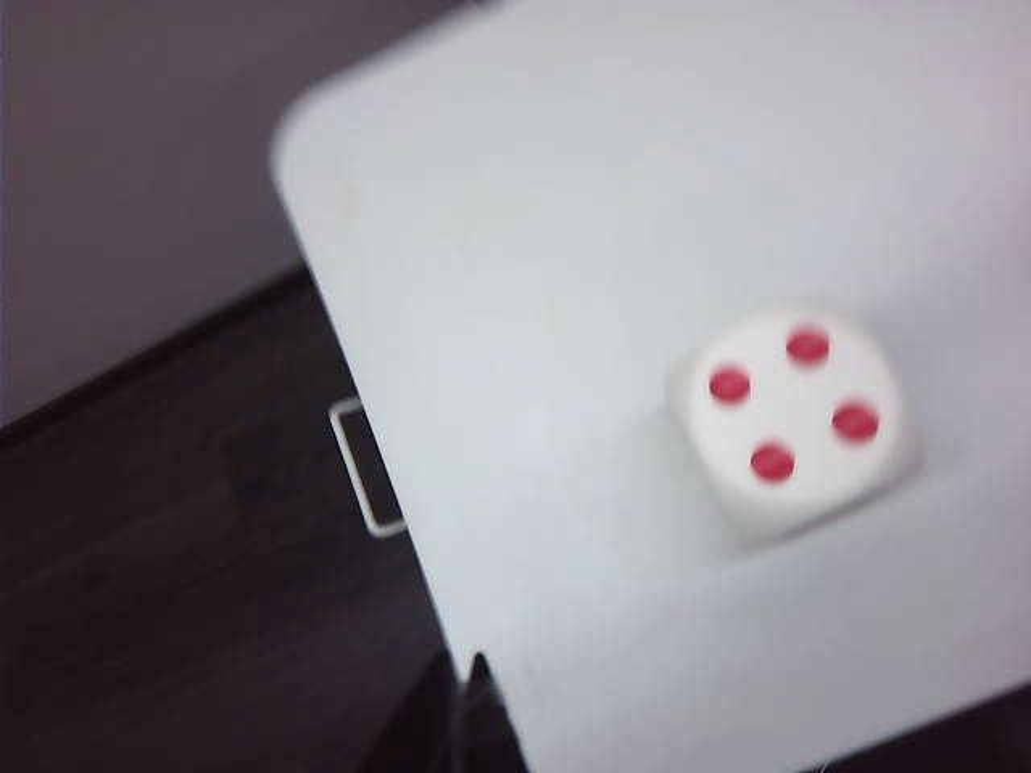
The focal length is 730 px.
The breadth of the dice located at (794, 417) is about 78 millimeters.
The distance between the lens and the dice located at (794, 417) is 270 millimeters.
